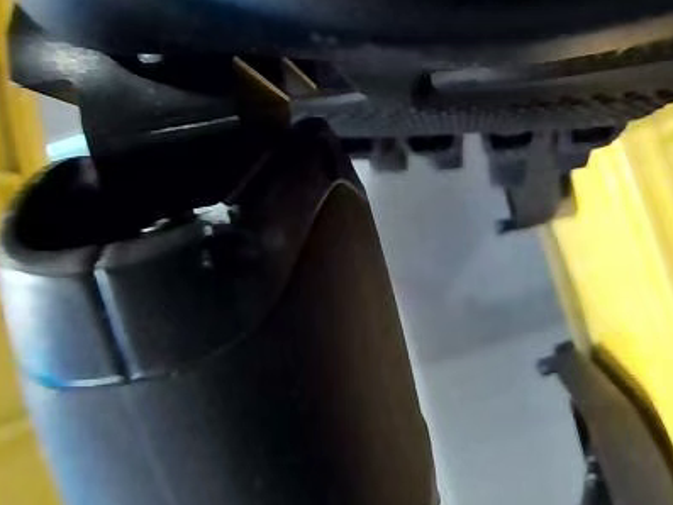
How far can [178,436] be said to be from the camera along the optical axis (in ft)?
0.230

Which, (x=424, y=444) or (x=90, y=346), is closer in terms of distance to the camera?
(x=90, y=346)

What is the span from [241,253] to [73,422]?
0.103ft

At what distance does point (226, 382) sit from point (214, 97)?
4.2 centimetres

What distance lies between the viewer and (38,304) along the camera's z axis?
0.069m

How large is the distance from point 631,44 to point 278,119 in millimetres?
54

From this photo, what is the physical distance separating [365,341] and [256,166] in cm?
3.3

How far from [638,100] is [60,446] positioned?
99 millimetres

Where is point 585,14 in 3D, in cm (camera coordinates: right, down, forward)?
(2.9, -2.8, 5.4)

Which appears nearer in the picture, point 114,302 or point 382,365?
point 114,302

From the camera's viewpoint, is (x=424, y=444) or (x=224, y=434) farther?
(x=424, y=444)

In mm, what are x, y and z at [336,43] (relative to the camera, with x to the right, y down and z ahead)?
(0, -26, 61)

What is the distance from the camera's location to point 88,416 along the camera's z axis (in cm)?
7.2

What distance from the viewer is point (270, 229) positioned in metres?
0.069

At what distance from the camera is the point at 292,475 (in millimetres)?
74

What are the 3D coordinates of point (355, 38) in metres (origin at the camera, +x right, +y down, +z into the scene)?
(0.002, -0.026, 0.060)

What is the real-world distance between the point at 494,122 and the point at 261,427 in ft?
0.204

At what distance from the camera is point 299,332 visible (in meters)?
0.072

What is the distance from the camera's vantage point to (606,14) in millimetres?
54

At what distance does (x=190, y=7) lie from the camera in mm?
61

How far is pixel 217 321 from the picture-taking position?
65mm
